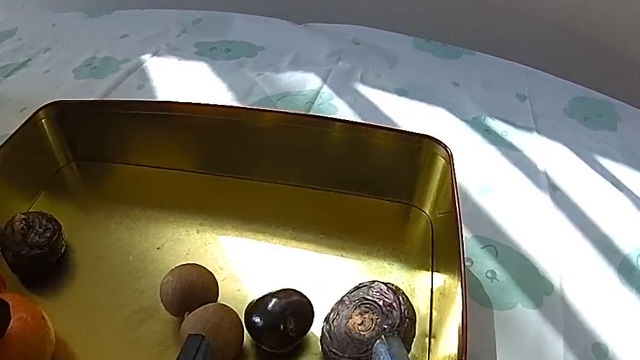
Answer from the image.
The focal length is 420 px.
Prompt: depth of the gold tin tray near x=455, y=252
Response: 14.9 cm

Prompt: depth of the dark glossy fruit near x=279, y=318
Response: 16.0 cm

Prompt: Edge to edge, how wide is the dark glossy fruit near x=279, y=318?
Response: 2.7 cm

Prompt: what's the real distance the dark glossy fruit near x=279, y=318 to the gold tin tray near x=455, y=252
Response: 7.1 cm

